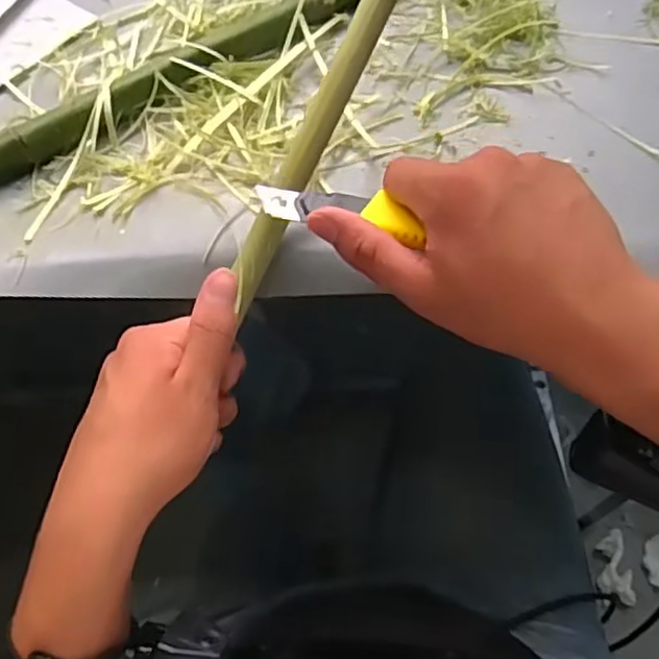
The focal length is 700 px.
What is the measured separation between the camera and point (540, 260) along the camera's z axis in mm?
288

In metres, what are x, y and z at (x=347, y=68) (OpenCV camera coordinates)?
(0.009, -0.132, 0.359)

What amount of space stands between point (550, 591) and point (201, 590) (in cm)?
27.6

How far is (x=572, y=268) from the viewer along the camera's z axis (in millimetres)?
286

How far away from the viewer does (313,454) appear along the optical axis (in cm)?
121.0

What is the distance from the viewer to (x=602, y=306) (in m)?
0.282

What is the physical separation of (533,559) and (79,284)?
430 mm

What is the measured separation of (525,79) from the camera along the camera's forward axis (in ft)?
1.504

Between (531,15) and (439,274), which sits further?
(531,15)

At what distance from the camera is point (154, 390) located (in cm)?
32.0

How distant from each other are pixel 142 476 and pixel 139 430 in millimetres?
21

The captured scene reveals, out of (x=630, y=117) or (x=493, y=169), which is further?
(x=630, y=117)

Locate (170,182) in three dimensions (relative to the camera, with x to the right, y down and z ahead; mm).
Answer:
(-92, -84, 405)

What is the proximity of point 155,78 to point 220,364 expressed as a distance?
19.4 cm

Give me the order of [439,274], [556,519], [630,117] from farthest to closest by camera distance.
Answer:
[556,519]
[630,117]
[439,274]

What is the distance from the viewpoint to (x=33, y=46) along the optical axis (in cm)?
47.1

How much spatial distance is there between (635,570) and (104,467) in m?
1.069

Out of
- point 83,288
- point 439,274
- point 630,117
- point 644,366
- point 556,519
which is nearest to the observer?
point 644,366

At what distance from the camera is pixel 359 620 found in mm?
444

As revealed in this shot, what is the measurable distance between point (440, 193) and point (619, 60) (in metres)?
0.243

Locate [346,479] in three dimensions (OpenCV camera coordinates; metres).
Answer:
(0.030, 0.267, 1.228)

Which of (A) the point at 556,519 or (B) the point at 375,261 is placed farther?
(A) the point at 556,519

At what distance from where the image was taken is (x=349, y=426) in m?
1.229
